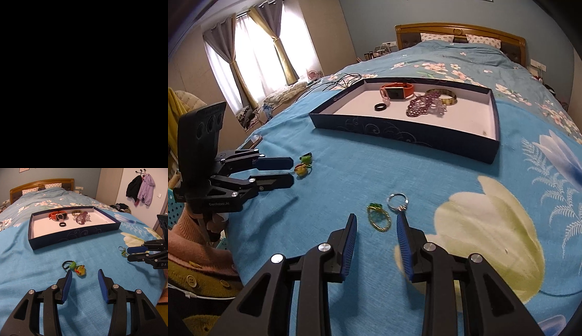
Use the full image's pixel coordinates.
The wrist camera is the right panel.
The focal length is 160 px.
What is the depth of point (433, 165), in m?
0.160
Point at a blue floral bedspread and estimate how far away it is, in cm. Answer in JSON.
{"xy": [465, 180], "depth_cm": 13.8}
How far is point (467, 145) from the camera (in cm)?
14.5
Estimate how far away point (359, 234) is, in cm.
13.0
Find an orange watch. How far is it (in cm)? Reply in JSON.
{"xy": [396, 91], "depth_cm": 27.1}
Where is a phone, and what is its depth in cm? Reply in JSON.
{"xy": [254, 140], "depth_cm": 33.0}
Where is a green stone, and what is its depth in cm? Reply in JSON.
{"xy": [379, 218], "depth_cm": 13.5}
